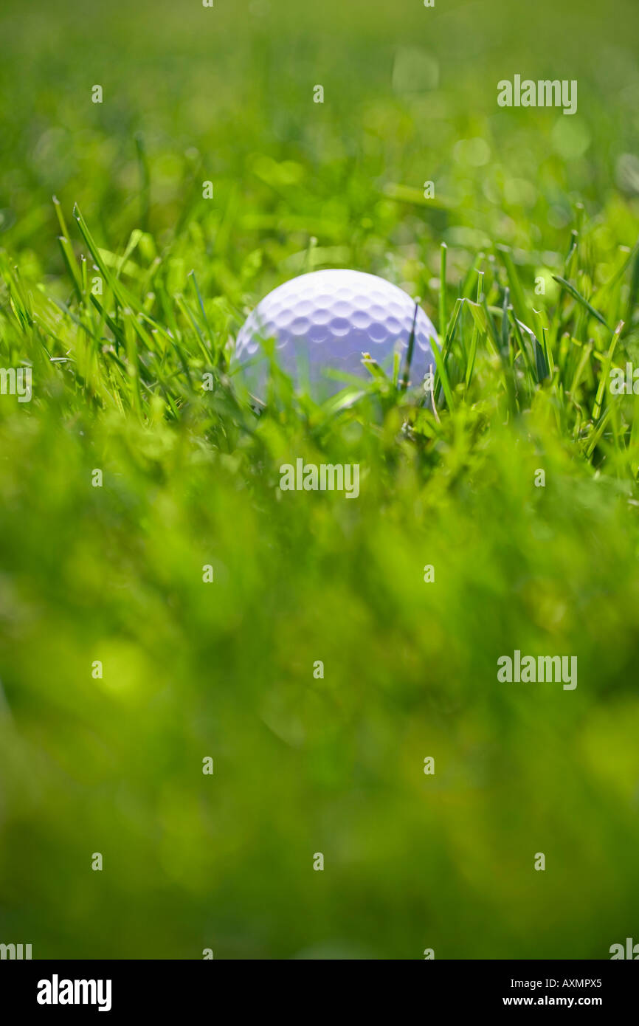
Estimate the physical length of the white golf ball at [334, 329] from the picture.
=> Approximately 0.042 m.
What's the distance to the white golf ball at [334, 329] from the camera position?
=> The white golf ball at [334, 329] sits about 0.296 m away.
